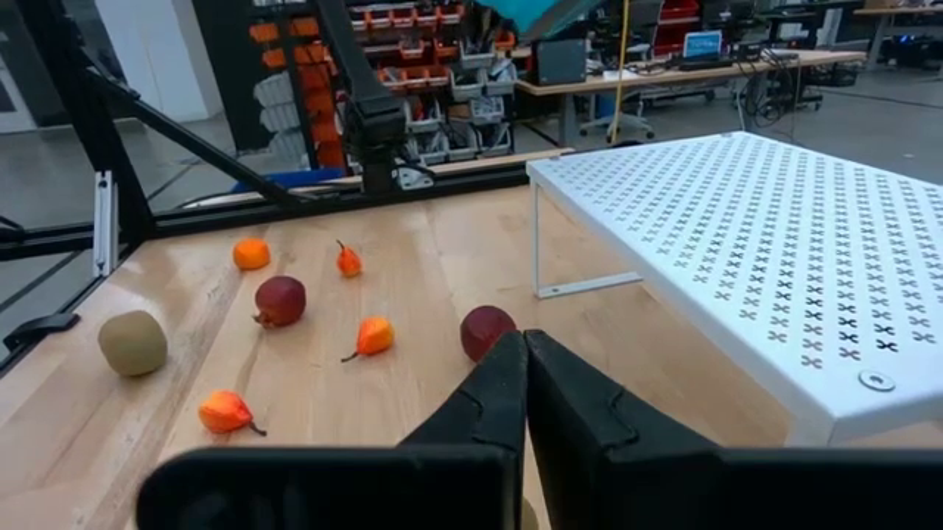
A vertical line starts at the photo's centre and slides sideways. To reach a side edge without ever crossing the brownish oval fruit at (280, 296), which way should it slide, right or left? Right
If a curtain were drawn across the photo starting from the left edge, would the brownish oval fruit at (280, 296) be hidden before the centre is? Yes
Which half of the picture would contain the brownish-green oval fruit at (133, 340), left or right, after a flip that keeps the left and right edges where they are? Left
